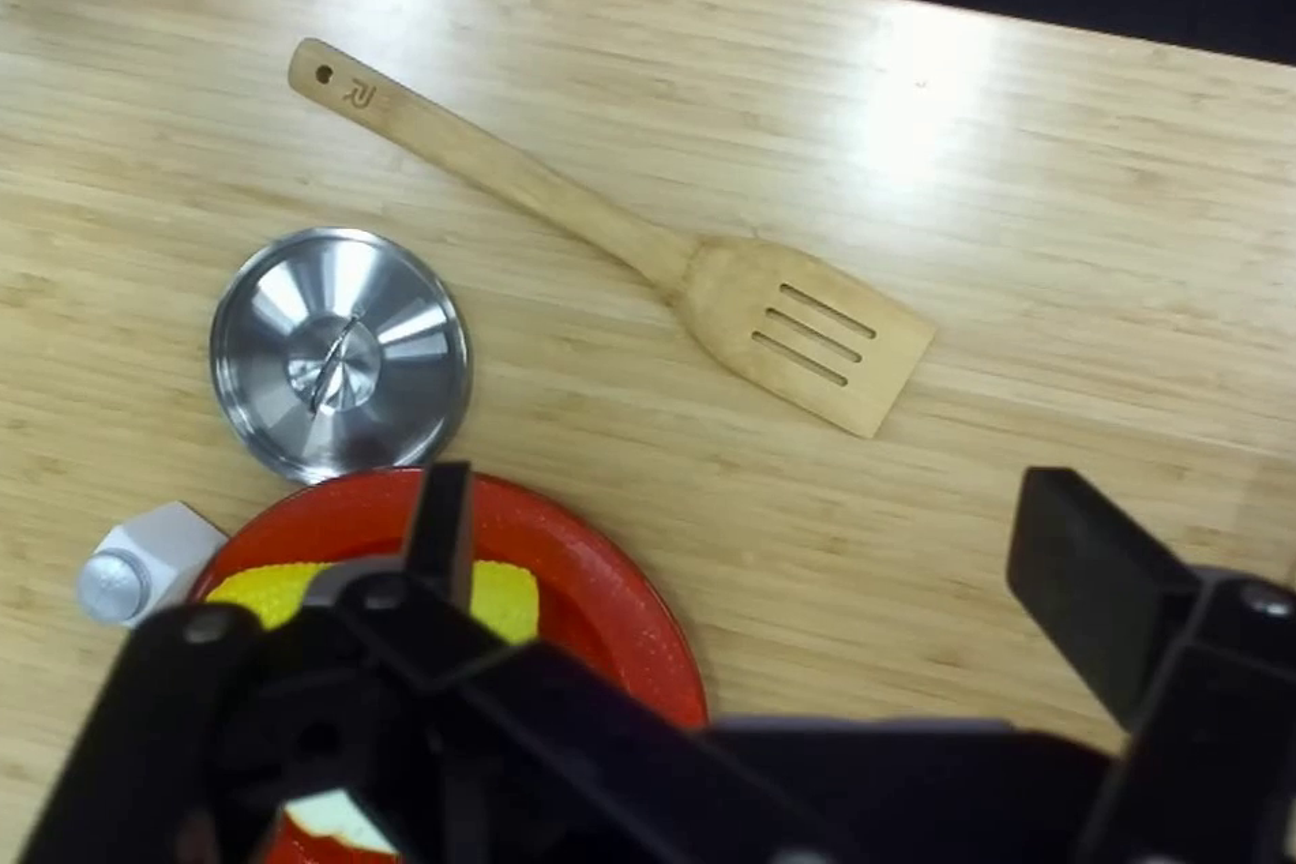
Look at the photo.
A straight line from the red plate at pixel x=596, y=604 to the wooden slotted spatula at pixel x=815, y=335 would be 15.2 cm long.
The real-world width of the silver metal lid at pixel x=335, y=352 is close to 12.0 cm.
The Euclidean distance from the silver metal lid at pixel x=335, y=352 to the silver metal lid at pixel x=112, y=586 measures 13.6 cm.
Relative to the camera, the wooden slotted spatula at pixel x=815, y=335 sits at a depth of 42.9 cm.
